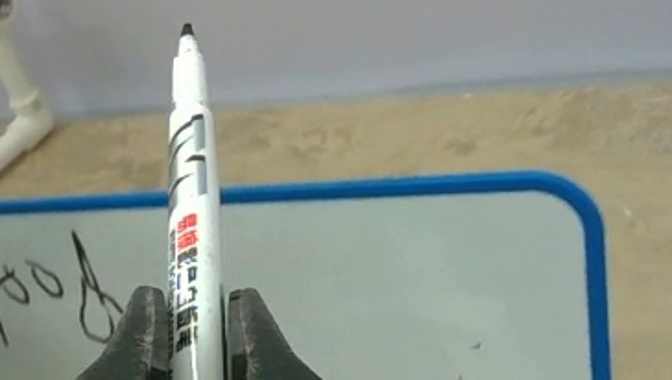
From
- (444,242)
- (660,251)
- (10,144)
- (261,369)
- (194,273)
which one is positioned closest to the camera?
(261,369)

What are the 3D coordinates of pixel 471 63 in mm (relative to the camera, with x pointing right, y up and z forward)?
(113, 107, 716)

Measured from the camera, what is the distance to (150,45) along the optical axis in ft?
2.59

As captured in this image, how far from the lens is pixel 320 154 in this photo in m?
0.67

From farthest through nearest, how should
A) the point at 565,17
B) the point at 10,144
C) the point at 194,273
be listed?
the point at 10,144 > the point at 565,17 > the point at 194,273

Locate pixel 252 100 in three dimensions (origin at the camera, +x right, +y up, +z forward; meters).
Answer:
(-0.085, 0.089, 0.800)

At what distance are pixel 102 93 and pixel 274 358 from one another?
2.574ft

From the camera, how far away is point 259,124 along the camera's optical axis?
0.73 meters

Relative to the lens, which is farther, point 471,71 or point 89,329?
point 471,71

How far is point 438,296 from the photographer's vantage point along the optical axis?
0.28m

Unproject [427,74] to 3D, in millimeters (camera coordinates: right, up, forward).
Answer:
(77, 101, 733)

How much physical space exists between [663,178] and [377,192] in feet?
1.14

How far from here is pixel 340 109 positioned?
714 millimetres

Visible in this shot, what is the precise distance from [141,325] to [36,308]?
24.8cm

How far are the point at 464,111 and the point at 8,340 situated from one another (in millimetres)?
423

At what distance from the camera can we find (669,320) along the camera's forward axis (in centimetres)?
47.0

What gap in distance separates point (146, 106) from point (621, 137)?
0.46 m

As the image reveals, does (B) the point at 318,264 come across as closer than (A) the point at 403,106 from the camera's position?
Yes

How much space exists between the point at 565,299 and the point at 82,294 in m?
0.19

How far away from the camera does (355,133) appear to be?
26.72 inches

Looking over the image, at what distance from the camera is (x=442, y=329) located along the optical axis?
0.939ft

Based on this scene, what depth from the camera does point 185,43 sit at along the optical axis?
192mm
